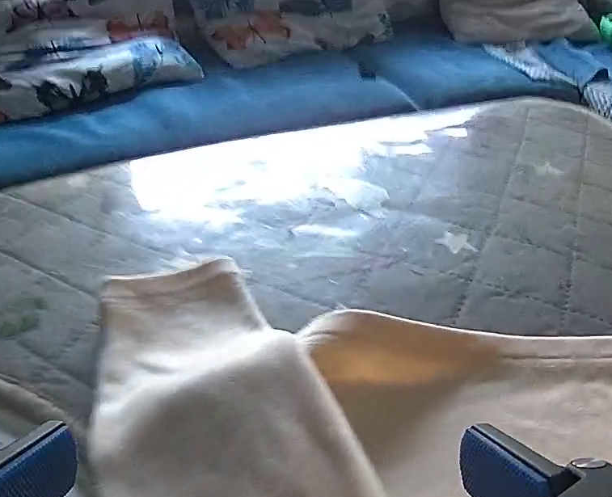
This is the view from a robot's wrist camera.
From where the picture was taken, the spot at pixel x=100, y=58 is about 58.3 inches away.
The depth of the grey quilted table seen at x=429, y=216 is 15.2 inches.
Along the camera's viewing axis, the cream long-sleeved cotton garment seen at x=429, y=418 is 9.7 inches out.
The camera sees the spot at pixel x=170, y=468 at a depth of 8.2 inches.
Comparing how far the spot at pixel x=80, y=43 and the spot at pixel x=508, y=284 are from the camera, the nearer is the spot at pixel x=508, y=284.
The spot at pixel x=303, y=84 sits 58.7 inches from the camera.
